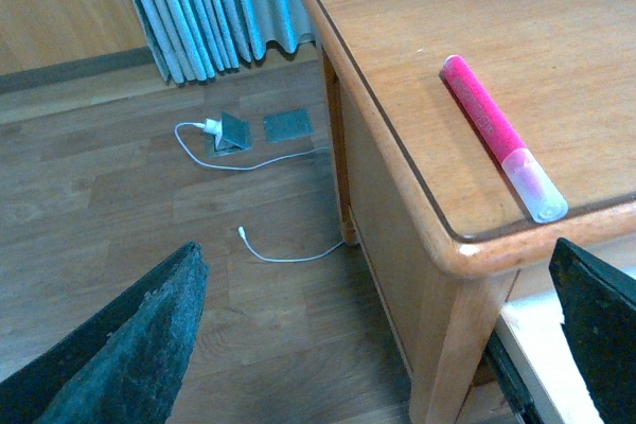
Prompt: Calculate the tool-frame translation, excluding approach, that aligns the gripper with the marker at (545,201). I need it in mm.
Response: Right 89 millimeters, then down 37 millimeters

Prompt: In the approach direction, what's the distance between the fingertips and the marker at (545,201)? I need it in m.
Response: 0.083 meters

